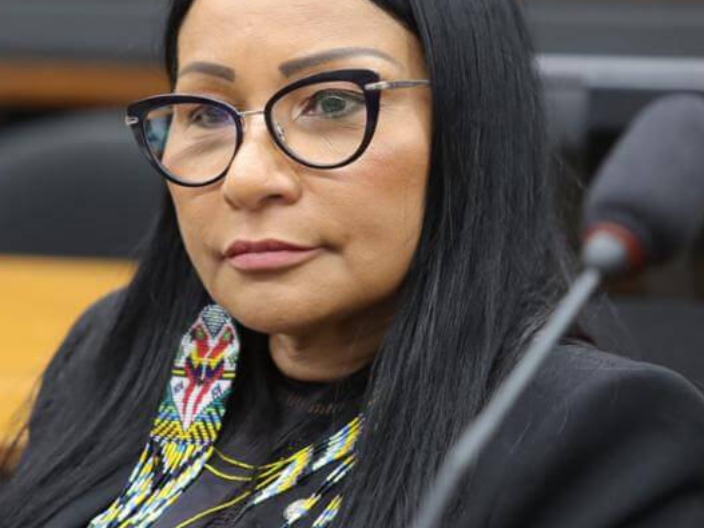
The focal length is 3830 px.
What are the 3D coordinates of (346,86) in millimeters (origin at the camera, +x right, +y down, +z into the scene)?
(-3, -113, 2441)

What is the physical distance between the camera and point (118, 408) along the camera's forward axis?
2.92 meters

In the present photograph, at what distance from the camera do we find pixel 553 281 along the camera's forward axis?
101 inches

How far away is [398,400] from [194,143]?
269mm

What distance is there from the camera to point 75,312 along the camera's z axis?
445 centimetres

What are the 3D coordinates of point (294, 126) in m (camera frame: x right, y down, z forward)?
(-0.04, -0.09, 2.47)

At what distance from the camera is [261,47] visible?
2.49 m

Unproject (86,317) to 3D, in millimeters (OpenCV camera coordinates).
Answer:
(-221, 44, 3182)

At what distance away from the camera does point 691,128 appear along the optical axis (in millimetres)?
2690

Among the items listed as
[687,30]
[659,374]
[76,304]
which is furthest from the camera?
[687,30]

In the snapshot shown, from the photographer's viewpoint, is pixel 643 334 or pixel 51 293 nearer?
pixel 643 334

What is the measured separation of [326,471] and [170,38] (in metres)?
0.38

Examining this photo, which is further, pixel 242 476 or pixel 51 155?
pixel 51 155

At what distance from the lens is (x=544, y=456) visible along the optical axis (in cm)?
229

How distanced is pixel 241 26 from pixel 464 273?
0.22 metres

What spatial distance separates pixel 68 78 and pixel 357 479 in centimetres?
503

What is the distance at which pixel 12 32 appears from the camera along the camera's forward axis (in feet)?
24.2

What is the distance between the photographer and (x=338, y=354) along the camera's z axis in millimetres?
2658

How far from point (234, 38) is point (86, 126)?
2.68m

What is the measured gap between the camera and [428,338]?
2.44 metres

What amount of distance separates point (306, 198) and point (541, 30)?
4372 millimetres

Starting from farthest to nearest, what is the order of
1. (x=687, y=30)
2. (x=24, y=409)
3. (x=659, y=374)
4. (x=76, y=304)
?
(x=687, y=30) > (x=76, y=304) > (x=24, y=409) > (x=659, y=374)

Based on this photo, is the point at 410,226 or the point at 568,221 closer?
the point at 410,226
